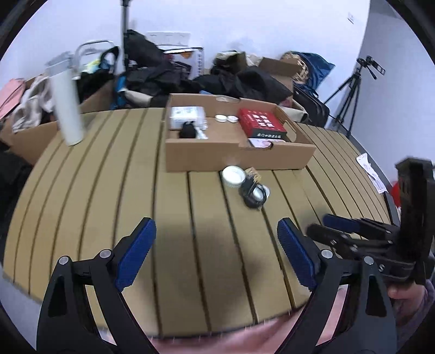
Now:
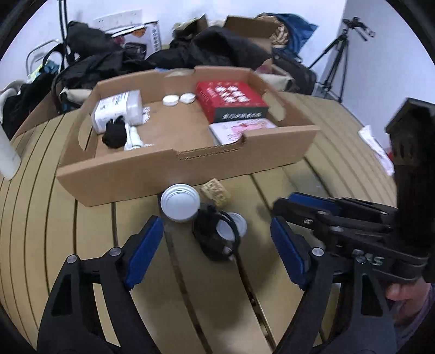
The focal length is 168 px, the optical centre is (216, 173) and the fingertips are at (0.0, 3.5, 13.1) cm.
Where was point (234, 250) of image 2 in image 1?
[261, 204]
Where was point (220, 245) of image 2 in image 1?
[254, 200]
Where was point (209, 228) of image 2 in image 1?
[250, 190]
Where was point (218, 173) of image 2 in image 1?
[255, 164]
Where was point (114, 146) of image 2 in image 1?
[190, 137]
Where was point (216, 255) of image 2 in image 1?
[251, 205]
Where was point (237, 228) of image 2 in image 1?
[265, 192]
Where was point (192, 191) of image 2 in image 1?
[241, 170]
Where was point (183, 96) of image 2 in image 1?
[230, 117]
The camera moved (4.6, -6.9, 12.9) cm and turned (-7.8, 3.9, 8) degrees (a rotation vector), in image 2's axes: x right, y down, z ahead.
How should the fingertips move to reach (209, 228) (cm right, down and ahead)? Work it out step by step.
In image 1: (250, 190)
Lens distortion: small
Corrected for the turn = (250, 190) rotated by (7.8, -3.9, -8) degrees = (239, 163)
Disparity in y = 163 - 228 = -65 px
Pixels from centre = 163 - 173 = -10 px
Depth = (focal length · move down - pixels from centre · move ahead) / disparity = (168 · (-6.9) - (-10) · 12.9) / (-65) = (-1159.2 - (-129)) / (-65) = -1030.2 / (-65) = 15.8 cm
Right of the camera ≈ -0.6 cm
Down from the camera ≈ 5.4 cm
Offset = (right, down, depth) - fingertips = (-0.6, 5.4, 15.8) - (0.0, 3.5, 13.1) = (-0.6, 1.9, 2.7) cm
Between the fingers? no
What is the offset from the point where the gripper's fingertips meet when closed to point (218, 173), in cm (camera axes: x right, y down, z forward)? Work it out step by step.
In image 1: (255, 164)
Lens distortion: small
Corrected for the turn = (255, 164) rotated by (7.8, -3.9, -8) degrees = (241, 136)
Disparity in y = 136 - 173 = -37 px
Pixels from centre = 136 - 173 = -37 px
Depth = (focal length · move down - pixels from centre · move ahead) / disparity = (168 · (-6.9) - (-37) · 12.9) / (-37) = (-1159.2 - (-477.3)) / (-37) = -681.9 / (-37) = 18.4 cm
Right of the camera = (x - centre x) · depth / focal length = (218 - 216) · 18.4 / 168 = 0.2 cm
Down from the camera = (y - centre y) · depth / focal length = (173 - 173) · 18.4 / 168 = 0.0 cm
Offset = (right, down, depth) - fingertips = (0.2, 0.0, 18.4) - (0.0, 3.5, 13.1) = (0.2, -3.5, 5.3) cm
Between the fingers? no
